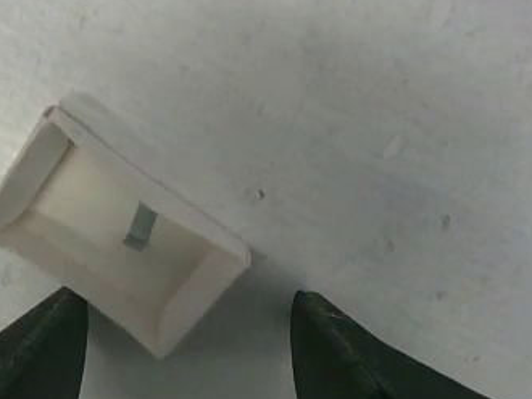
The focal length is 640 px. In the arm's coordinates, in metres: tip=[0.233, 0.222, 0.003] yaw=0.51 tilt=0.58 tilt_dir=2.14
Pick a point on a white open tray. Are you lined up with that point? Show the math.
White open tray: at (115, 226)
Going straight down, the gripper lands at: (187, 304)
Offset right in the picture: about -0.017 m
Offset up in the picture: about 0.019 m
Picture right, in the arm's axes = (cos(yaw), sin(yaw)) = (cos(0.51), sin(0.51)) = (0.873, 0.488)
Picture up, in the arm's axes = (-sin(yaw), cos(yaw)) = (-0.488, 0.873)
Move = offset right * picture right + offset up * picture up = -0.017 * (0.873, 0.488) + 0.019 * (-0.488, 0.873) = (-0.024, 0.008) m
Goal = tip + move = (0.233, 0.222) + (-0.024, 0.008) = (0.209, 0.230) m
Distance to move = sqrt((-0.024)^2 + 0.008^2) = 0.025 m
Lined up (within 0.02 m)? 0.025 >= 0.02, so no
